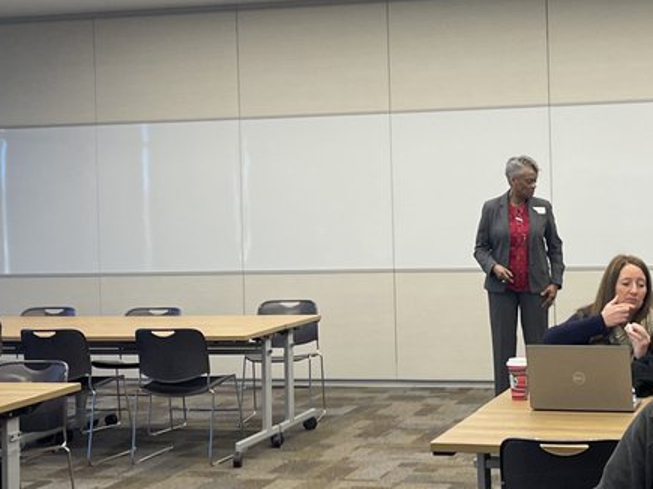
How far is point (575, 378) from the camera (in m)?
4.238
